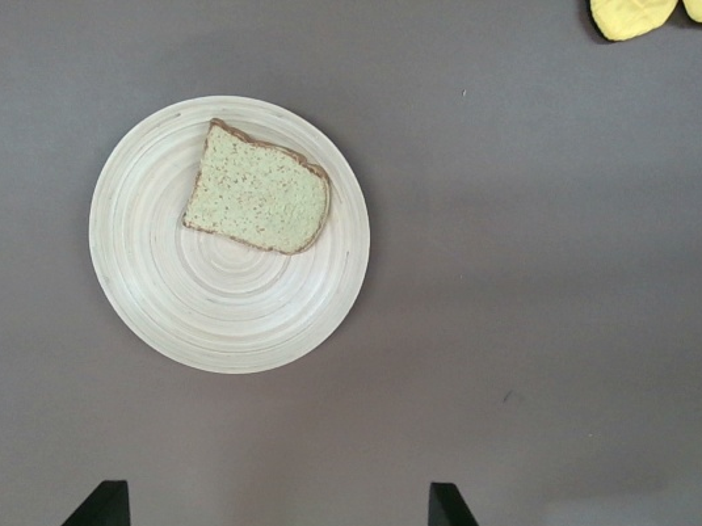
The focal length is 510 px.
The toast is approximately 14.2 centimetres in width.
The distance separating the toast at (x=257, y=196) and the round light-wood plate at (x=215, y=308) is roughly 14.3 centimetres.
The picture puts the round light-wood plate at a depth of 59.7 centimetres.
